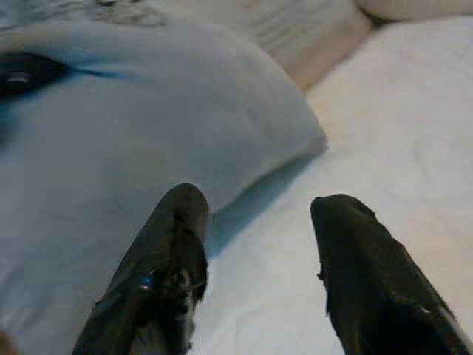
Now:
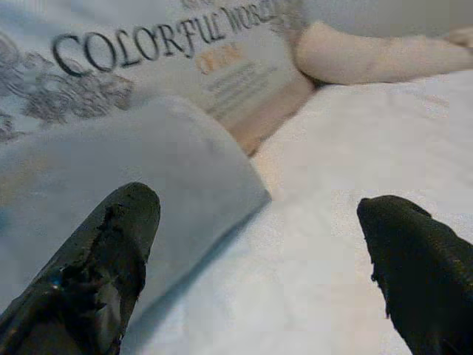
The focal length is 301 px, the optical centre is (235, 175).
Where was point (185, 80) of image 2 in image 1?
[228, 14]
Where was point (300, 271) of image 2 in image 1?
hidden
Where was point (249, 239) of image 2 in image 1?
[295, 192]
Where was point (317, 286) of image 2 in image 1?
hidden
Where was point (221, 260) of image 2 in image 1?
[264, 213]
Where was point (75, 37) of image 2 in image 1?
out of view
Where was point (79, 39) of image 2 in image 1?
out of view
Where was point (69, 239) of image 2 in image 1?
on the gripper
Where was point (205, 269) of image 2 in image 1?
[247, 221]
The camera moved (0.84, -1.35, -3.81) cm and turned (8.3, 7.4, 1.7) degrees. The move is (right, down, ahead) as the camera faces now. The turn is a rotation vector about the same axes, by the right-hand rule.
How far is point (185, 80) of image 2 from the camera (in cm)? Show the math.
Match in image 1: (228, 14)
Lens distortion: small
Corrected for the turn = (228, 14) rotated by (-8.3, -7.4, -1.7) degrees = (186, 66)
Shift in y = 66 - 80 = -14 px
Pixels from centre = 66 - 175 = -109 px
Depth = (focal length * move down - pixels from centre * move ahead) / shift = (301 * (-1.35) - (-109) * (-3.81)) / (-14) = (-406.35 - 415.29) / (-14) = -821.64 / (-14) = 58.7 cm
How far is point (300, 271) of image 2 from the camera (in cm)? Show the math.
Match in image 1: hidden, so can't triangulate
Depth by eye: about 34.4 cm
